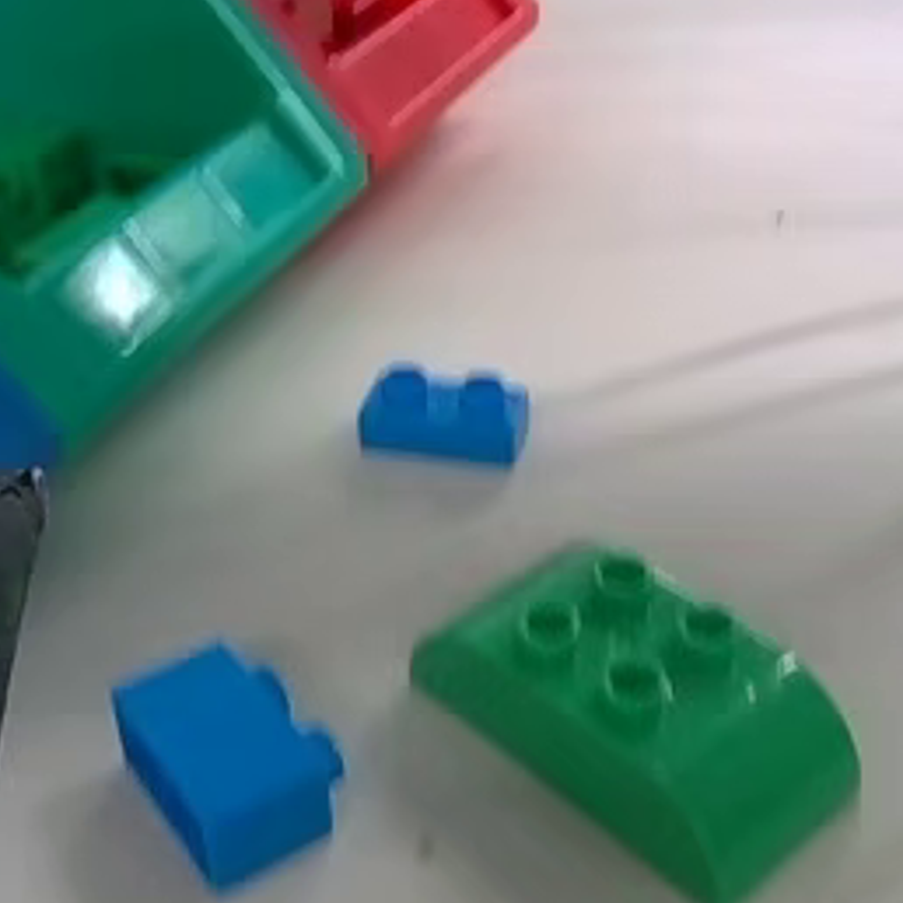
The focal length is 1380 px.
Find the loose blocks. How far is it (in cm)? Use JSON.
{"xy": [642, 715], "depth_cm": 18.1}
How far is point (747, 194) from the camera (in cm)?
35.2
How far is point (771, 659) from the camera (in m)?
0.190
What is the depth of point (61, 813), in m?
0.199
